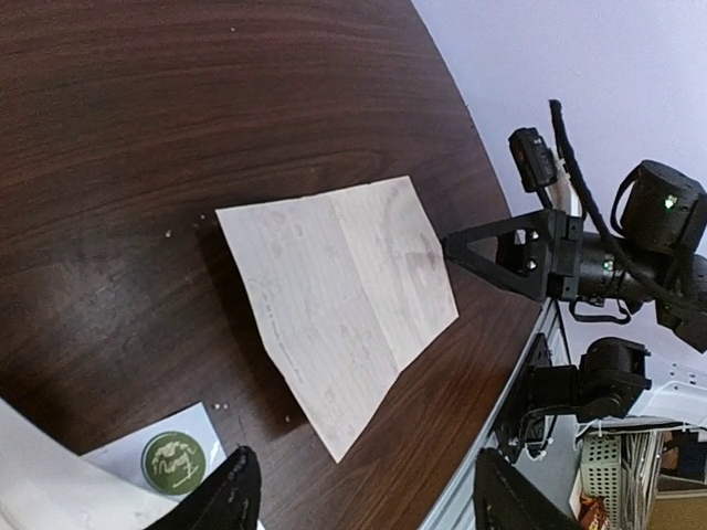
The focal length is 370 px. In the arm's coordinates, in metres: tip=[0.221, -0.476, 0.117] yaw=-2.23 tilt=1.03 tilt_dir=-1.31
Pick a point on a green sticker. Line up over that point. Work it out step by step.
Green sticker: at (172, 457)
Where the gripper would land: (215, 429)
Error right in the picture ≈ -0.023 m
Error up in the picture ≈ -0.015 m
Picture right, in the arm's axes = (cos(yaw), sin(yaw)) = (cos(-2.23), sin(-2.23)) = (-0.612, -0.790)
Picture up, in the arm's axes = (-sin(yaw), cos(yaw)) = (0.790, -0.612)
Move = error right × picture right + error up × picture up = -0.023 × (-0.612, -0.790) + (-0.015) × (0.790, -0.612) = (0.002, 0.027) m
Target = tip + move = (0.221, -0.476) + (0.002, 0.027) = (0.223, -0.449) m
Length of the move = √(0.002² + 0.027²) = 0.027 m
Lined up to begin with (within 0.02 m)? 0.027 ≥ 0.02, so no
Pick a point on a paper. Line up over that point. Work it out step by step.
Paper: at (343, 269)
Where the gripper would land: (215, 429)
Error right in the picture ≈ 0.076 m
Error up in the picture ≈ 0.102 m
Picture right, in the arm's axes = (cos(yaw), sin(yaw)) = (cos(-2.23), sin(-2.23)) = (-0.612, -0.790)
Picture up, in the arm's axes = (-sin(yaw), cos(yaw)) = (0.790, -0.612)
Move = error right × picture right + error up × picture up = 0.076 × (-0.612, -0.790) + 0.102 × (0.790, -0.612) = (0.034, -0.122) m
Target = tip + move = (0.221, -0.476) + (0.034, -0.122) = (0.255, -0.598) m
Length of the move = √(0.034² + (-0.122)²) = 0.127 m
Lined up to begin with (within 0.02 m)? 0.127 ≥ 0.02, so no
